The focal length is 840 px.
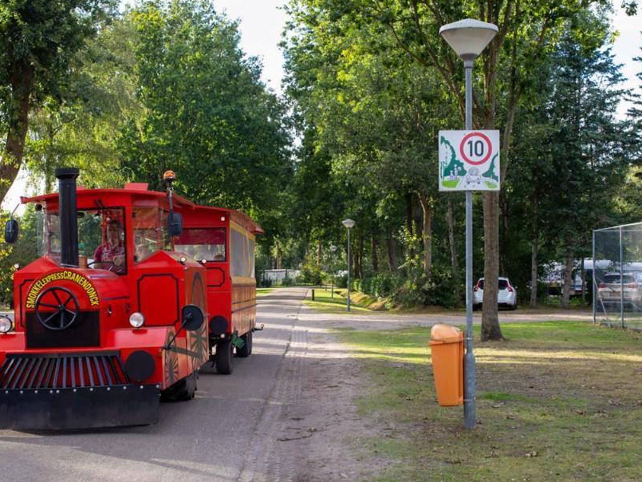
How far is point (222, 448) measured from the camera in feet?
28.1

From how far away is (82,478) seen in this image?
7.19m

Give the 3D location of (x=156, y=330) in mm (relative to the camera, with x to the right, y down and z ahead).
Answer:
(-1872, 1023, 9568)

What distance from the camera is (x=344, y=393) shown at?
12.3 metres

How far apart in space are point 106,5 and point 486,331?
50.3 ft

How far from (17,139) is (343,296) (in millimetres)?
35861

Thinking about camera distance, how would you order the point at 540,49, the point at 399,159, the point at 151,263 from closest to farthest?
1. the point at 151,263
2. the point at 540,49
3. the point at 399,159

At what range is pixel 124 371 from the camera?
29.6 ft

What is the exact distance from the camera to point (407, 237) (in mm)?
39483

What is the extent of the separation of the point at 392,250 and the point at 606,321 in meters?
23.0

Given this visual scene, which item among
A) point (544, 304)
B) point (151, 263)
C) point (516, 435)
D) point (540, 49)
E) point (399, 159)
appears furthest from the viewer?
point (544, 304)

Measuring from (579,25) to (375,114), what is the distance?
15.4 metres

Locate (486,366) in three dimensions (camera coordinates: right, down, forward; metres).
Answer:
(3.01, 2.29, 15.18)

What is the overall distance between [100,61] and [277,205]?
21.4 meters

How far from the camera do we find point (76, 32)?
22.9 meters

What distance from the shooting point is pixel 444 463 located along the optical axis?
7.59 m

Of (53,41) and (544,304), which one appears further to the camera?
(544,304)

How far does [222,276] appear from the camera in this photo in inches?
586

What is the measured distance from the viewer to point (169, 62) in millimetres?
44280

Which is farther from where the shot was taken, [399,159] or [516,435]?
[399,159]

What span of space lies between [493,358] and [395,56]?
838 centimetres

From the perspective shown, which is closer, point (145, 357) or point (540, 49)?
point (145, 357)

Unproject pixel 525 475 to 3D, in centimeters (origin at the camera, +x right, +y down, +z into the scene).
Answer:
(174, 199, 708)
